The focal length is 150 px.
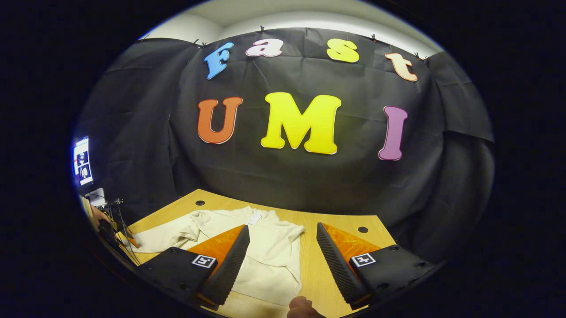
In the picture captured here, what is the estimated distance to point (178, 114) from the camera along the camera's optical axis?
0.726m

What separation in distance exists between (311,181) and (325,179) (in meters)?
0.071

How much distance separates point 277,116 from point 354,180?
1.707 feet

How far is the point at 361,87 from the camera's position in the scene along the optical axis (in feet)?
1.787

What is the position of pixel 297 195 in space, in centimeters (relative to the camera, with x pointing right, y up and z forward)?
(6.7, -19.3, 72.0)

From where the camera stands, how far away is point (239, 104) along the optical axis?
0.667m

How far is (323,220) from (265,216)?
0.921ft

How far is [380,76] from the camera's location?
0.504m

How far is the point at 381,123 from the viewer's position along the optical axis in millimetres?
551

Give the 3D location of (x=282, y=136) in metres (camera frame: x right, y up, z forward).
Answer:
(-0.008, 0.143, 0.662)

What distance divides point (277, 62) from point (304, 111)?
1.262ft

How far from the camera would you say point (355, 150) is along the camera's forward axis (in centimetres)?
60.7

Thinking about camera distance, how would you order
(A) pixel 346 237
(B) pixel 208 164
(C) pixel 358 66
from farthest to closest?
(B) pixel 208 164, (C) pixel 358 66, (A) pixel 346 237

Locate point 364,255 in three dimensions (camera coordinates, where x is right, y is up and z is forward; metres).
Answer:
(0.054, -0.071, 0.064)

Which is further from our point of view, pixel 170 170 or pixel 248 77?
pixel 170 170

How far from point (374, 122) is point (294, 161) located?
18.02 inches

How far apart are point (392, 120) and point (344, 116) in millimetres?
269

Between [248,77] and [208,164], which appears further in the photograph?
[208,164]

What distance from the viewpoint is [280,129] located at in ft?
2.155

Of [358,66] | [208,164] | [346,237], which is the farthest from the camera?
[208,164]

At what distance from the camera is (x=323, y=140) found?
2.055 feet

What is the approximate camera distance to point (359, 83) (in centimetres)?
54.4
